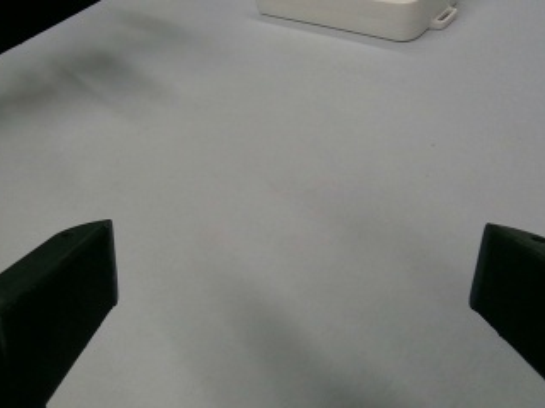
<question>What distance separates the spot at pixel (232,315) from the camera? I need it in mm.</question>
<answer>165 mm.</answer>
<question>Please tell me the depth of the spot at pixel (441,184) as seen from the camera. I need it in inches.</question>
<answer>7.1 in.</answer>
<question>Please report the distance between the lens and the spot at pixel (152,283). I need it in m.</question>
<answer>0.186 m.</answer>
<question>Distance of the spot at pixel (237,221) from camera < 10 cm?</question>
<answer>No.</answer>
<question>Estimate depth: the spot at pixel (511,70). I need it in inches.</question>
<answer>8.6 in.</answer>
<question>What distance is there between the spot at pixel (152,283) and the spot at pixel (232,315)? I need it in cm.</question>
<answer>4.9 cm.</answer>
